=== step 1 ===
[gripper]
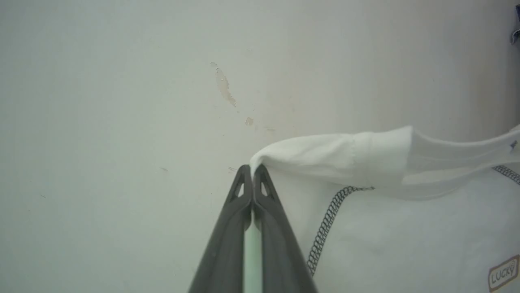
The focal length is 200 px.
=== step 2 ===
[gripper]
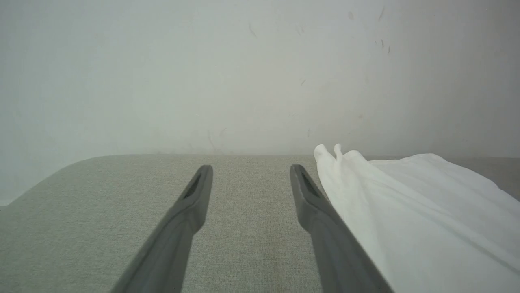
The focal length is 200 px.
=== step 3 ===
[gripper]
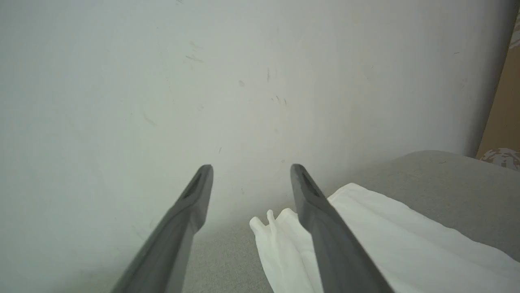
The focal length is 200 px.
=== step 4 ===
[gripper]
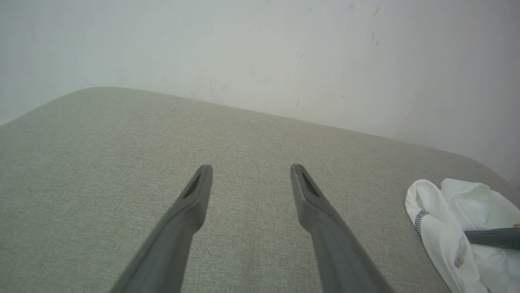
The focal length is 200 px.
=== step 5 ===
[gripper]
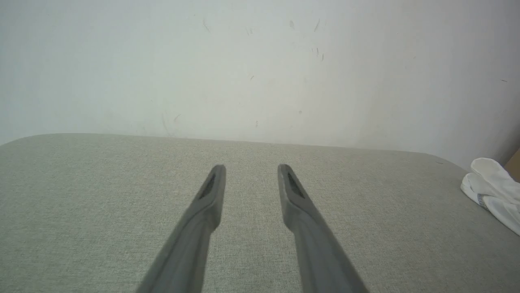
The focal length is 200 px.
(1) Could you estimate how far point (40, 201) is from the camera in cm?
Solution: 22.5 centimeters
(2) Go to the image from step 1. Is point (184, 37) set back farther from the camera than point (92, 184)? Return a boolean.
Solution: false
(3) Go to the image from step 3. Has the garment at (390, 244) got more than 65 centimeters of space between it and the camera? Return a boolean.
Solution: false
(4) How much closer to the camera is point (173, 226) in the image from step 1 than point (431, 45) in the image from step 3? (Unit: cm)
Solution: 21.0 centimeters
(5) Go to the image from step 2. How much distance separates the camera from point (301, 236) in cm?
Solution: 21.6 centimeters
